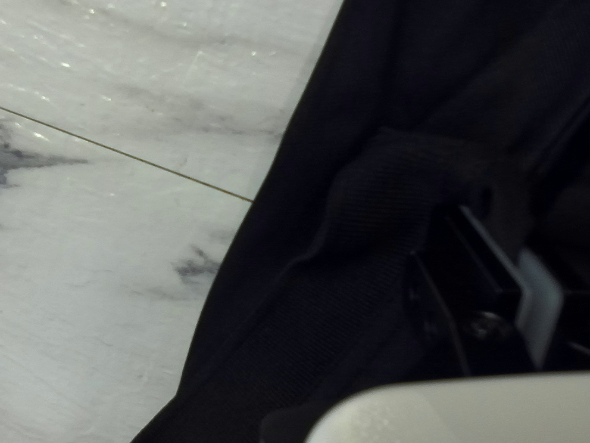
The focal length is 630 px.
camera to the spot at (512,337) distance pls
0.116m.
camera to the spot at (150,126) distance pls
0.195m.
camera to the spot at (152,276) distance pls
0.208m.
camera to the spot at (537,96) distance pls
0.174m.
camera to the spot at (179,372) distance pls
0.217m.
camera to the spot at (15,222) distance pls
0.207m.
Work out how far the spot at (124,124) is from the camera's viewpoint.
0.195m.
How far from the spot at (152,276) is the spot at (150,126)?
0.051m.
